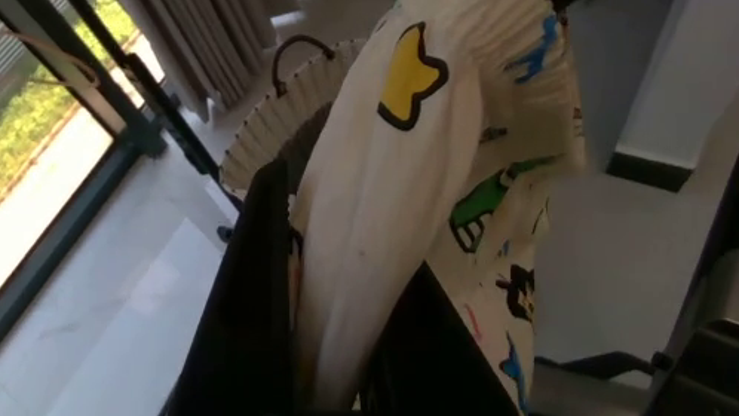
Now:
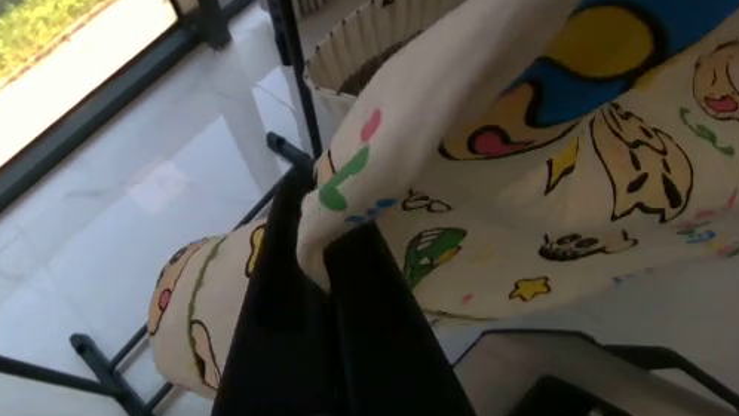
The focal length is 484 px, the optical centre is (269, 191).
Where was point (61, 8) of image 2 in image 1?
[23, 135]
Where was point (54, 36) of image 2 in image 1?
[21, 163]
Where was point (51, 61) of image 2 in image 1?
[23, 188]
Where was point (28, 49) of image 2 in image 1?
out of view
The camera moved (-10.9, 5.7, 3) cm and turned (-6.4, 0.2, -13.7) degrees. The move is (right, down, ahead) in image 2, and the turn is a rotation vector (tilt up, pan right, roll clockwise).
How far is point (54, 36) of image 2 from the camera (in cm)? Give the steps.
Match in image 1: (21, 163)
Lens distortion: small
Without the rotation = (21, 163) rotated by (6.4, -0.2, 13.7) degrees = (34, 49)
Parallax in x = 34 − 54 = -20 px
Pixels from centre = 34 − 269 = -235 px
Depth = (focal length × move right − pixels from centre × move ahead) ÷ parallax = (484 × (-10.9) − (-235) × 3) ÷ (-20) = (-5275.6 − (-705)) ÷ (-20) = -4570.6 ÷ (-20) = 228.5 cm
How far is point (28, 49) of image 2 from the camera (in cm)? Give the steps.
Match in image 1: out of view, so can't triangulate
Depth ≈ 228.2 cm
